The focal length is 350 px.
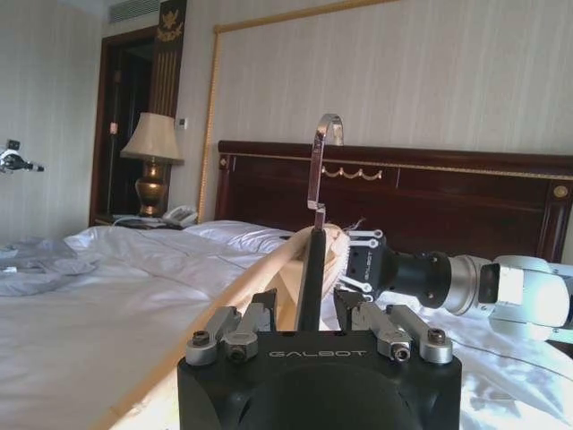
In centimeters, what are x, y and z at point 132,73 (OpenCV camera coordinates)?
(-151.4, -142.4, 341.1)

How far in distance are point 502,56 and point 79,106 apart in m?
3.353

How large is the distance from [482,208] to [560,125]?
44.2 cm

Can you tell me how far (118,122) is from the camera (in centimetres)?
341.7

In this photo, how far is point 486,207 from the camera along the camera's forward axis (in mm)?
1538

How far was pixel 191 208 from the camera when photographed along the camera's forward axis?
2.483 meters

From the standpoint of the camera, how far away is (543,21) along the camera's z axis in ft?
4.850

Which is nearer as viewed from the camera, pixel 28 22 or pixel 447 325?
pixel 447 325

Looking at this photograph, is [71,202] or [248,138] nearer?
[248,138]

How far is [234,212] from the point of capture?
7.722 ft

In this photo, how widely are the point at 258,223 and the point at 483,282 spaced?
6.277ft

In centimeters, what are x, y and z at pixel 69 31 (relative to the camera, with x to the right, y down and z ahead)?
(-192.9, -165.0, 307.9)

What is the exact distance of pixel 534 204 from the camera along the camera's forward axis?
1441mm

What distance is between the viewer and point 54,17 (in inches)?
117.22

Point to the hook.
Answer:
(320, 152)

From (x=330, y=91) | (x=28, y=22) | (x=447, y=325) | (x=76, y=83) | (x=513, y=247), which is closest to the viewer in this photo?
(x=447, y=325)

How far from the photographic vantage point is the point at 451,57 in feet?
5.460

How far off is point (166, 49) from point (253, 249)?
1.947 meters
